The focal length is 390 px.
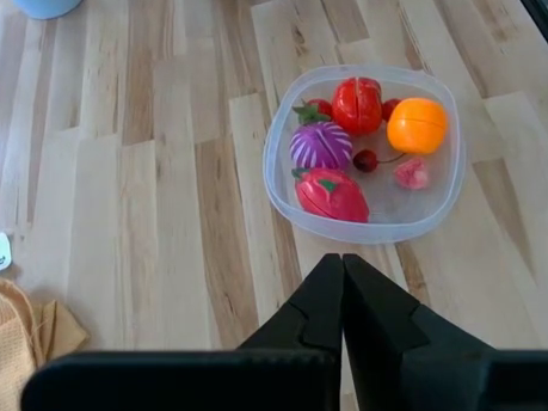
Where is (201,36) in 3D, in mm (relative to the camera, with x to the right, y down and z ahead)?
(-90, -211, 492)

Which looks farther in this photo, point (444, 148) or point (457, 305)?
point (444, 148)

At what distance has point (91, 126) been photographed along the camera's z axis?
46.5 cm

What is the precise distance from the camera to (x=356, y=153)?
379 mm

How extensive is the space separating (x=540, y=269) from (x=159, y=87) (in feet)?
1.44

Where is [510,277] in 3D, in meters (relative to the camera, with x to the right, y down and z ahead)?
(0.199, 0.061, 0.307)

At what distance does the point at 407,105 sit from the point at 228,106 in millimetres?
199

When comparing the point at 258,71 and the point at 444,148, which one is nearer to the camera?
the point at 444,148

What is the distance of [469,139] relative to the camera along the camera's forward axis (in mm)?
365

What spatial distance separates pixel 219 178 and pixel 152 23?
0.857 feet

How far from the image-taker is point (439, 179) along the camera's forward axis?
35.4cm

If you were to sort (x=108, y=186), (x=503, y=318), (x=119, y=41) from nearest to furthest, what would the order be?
(x=503, y=318) → (x=108, y=186) → (x=119, y=41)

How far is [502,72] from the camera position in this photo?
38.8cm

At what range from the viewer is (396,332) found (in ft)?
0.20

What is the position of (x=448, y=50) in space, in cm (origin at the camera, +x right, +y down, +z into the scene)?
(19.4, -17.3, 41.2)

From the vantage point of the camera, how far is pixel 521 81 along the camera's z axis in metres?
0.38

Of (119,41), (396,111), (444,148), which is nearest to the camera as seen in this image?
(396,111)

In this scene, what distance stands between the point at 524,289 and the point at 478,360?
0.33 m

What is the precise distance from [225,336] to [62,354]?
142 millimetres

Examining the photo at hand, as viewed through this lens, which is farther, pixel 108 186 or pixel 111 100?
pixel 111 100

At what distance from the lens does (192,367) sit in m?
0.04

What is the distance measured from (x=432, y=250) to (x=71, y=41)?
52.1 centimetres

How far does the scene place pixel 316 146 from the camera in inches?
13.72
